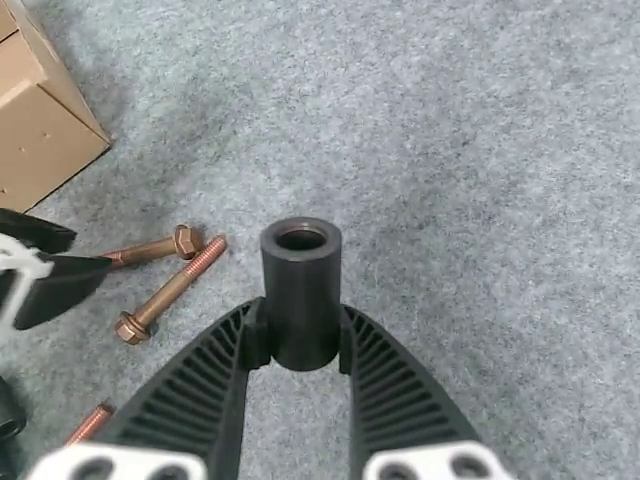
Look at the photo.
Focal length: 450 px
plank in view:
N
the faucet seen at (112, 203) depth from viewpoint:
not in view
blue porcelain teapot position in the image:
not found
